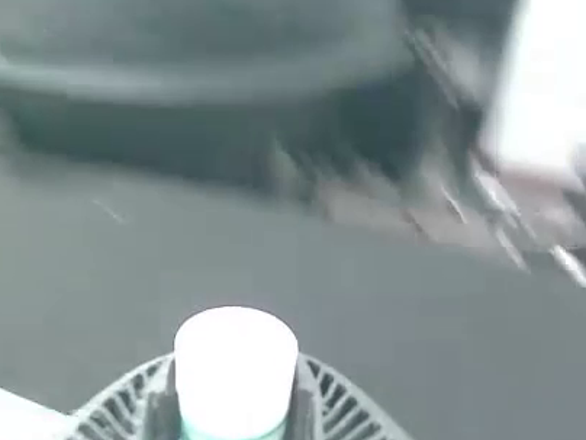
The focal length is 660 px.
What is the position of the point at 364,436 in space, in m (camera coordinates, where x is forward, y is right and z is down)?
(0.106, 0.012, 0.035)

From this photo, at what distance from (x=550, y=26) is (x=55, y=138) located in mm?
1071

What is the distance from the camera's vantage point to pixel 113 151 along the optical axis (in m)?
0.641

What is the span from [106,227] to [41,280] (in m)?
0.075

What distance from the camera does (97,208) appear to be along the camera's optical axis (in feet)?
1.880

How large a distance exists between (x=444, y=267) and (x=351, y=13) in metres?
0.299

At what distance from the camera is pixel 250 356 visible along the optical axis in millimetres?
117

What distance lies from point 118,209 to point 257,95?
0.175m

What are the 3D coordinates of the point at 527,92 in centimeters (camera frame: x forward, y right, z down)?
(143.9, 49.5, -26.8)

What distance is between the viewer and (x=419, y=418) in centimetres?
41.6

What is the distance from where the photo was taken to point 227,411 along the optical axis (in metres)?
0.116

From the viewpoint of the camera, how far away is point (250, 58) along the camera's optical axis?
64.6 centimetres

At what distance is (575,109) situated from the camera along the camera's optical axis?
141.9 cm

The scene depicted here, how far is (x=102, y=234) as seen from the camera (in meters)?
0.546

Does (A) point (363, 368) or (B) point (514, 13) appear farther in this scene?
(B) point (514, 13)

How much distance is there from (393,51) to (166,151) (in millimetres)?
270

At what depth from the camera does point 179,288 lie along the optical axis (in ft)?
1.638

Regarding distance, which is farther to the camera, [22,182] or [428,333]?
[22,182]

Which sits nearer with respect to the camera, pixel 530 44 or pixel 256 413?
pixel 256 413

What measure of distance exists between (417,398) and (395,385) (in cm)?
1.6

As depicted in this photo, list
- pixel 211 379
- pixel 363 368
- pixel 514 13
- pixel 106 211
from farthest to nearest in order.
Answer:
pixel 514 13
pixel 106 211
pixel 363 368
pixel 211 379

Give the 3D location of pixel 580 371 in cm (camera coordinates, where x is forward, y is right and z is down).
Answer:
(45.0, 19.5, 10.2)

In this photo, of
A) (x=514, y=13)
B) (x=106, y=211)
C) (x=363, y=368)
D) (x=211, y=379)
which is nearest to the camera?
(x=211, y=379)
